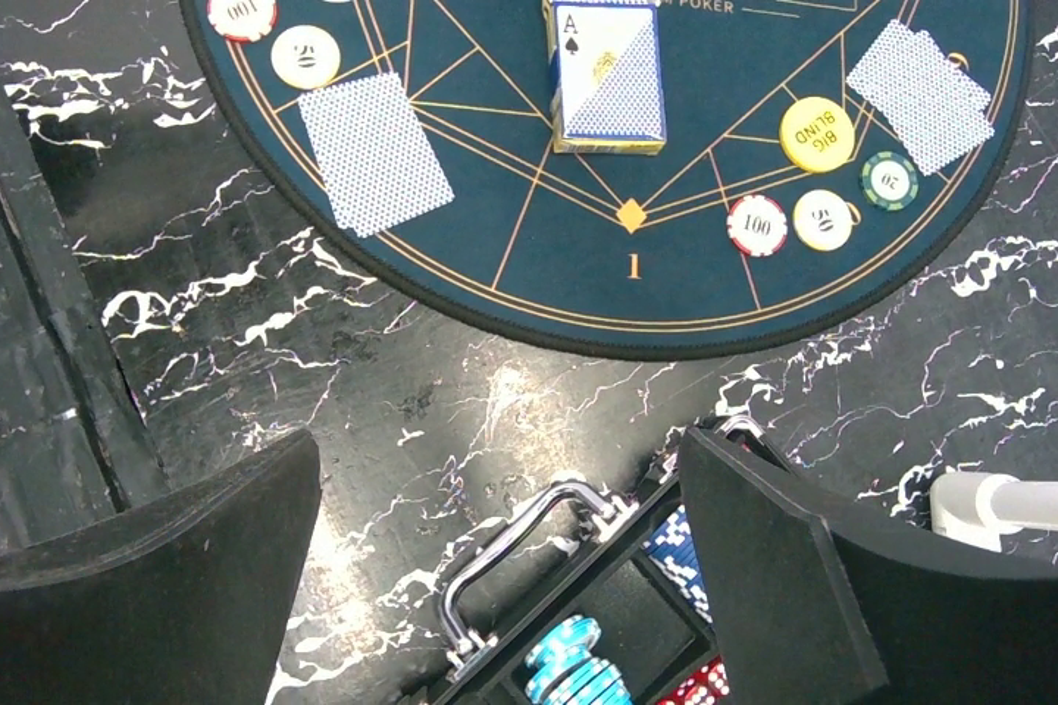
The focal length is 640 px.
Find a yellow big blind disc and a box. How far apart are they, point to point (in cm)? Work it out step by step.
Yellow big blind disc: pixel (817, 128), depth ≈ 41.5 cm
Box: pixel (610, 99), depth ≈ 38.2 cm
Gap in the image plane ≈ 14.1 cm
Depth gap = 41.5 - 38.2 = 3.3 cm
Total distance = sqrt(gap in the image plane^2 + depth gap^2) = sqrt(14.1^2 + 3.3^2) = 14.5 cm
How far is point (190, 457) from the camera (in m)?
0.36
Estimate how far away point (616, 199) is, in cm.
39.8
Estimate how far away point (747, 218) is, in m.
0.41
